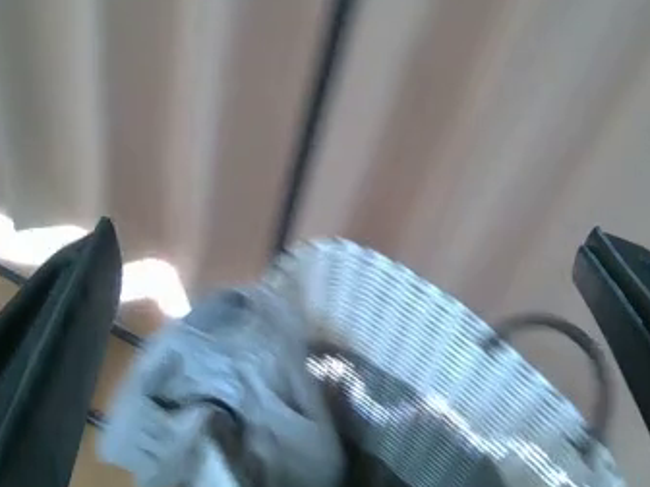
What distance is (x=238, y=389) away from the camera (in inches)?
19.17

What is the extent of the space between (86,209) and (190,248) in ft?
0.637

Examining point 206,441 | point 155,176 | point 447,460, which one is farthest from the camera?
point 155,176

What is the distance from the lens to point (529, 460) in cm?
62.6

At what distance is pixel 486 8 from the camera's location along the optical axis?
0.698 meters

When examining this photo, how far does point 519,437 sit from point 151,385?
1.222ft

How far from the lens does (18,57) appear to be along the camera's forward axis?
2.921 ft

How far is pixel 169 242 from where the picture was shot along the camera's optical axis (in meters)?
1.077

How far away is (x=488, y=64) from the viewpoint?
0.738 m

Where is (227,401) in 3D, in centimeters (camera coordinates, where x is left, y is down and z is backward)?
(7.6, 12.3, -48.1)

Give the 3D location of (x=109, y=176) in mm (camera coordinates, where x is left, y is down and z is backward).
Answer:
(353, -108, -1026)

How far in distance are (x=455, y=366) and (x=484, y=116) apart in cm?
31.1

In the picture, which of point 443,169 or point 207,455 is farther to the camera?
point 443,169

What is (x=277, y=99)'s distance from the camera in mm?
843

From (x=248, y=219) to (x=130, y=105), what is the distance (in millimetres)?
246

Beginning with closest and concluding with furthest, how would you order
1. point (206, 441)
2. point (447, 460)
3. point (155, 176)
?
point (206, 441)
point (447, 460)
point (155, 176)

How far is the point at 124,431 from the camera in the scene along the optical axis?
20.97 inches

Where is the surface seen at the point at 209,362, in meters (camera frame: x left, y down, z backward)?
(0.089, 0.093, -0.483)

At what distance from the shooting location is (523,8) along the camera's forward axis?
2.267ft

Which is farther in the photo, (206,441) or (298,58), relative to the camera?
(298,58)

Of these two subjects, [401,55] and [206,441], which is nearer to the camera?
[206,441]

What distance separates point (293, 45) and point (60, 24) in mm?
323

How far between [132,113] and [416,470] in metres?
0.630
